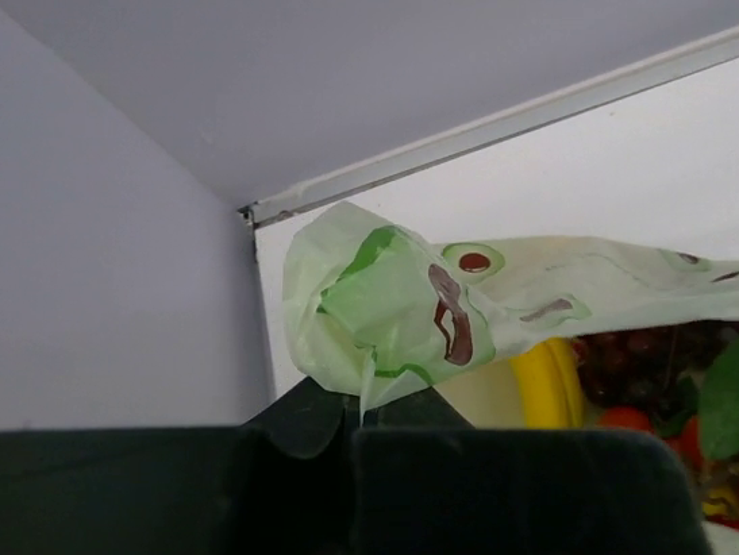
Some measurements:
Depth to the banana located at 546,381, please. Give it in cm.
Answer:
I'd say 34.6 cm.
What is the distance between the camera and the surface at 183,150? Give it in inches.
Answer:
It's 20.1 in away.
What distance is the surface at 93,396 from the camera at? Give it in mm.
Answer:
334 mm, roughly.
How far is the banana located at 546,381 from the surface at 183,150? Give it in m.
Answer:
roughly 0.387 m
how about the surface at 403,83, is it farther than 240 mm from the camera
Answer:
Yes.
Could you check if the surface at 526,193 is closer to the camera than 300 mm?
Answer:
No.
